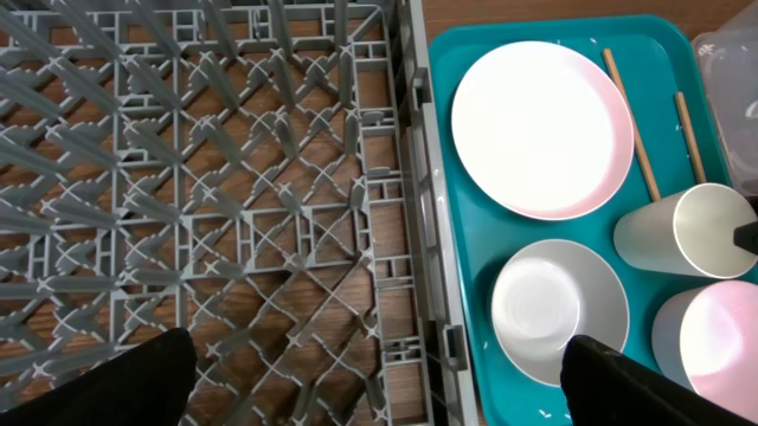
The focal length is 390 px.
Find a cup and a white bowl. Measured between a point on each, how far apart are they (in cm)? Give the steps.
Cup: at (675, 236), depth ~ 29.7 cm
White bowl: at (559, 295), depth ~ 35.6 cm
Gap in the image plane ~ 8.6 cm
Depth gap = 35.6 - 29.7 = 5.9 cm
Total distance = sqrt(gap in the image plane**2 + depth gap**2) = sqrt(8.6**2 + 5.9**2) = 10.4 cm
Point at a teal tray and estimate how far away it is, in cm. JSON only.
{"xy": [648, 45], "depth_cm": 43.0}
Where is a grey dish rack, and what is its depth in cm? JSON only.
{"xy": [143, 253], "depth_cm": 31.1}
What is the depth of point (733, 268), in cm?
30.0
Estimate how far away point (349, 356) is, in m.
0.329
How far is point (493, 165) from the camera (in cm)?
37.9
